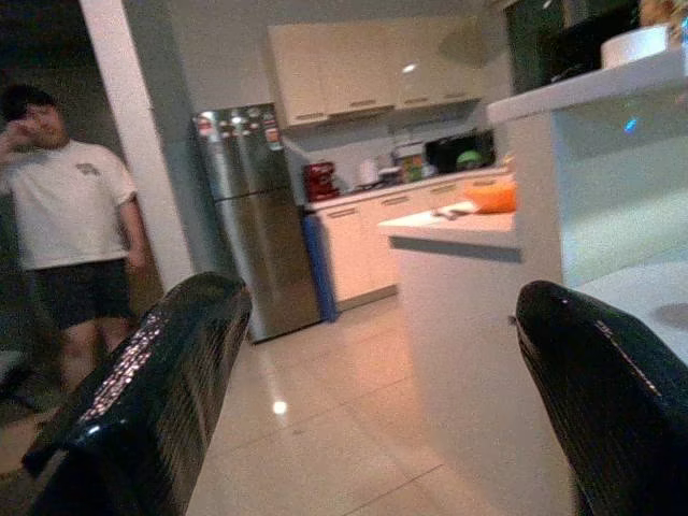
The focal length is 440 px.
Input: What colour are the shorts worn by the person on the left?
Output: Black
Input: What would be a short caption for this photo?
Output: Gripper's view of a home kitchen
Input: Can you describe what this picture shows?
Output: Two dark gripper fingers frame a tiled kitchen with a fridge, pale cabinets and counters, while a person stands at the left with a hand raised to their face.
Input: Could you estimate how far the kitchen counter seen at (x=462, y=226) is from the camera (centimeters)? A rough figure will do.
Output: 102 centimetres.
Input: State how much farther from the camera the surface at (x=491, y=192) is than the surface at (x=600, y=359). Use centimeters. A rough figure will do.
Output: 102 centimetres.
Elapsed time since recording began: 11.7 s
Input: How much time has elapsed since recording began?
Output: 11.7 s
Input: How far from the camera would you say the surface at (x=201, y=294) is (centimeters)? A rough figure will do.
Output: 8 centimetres.
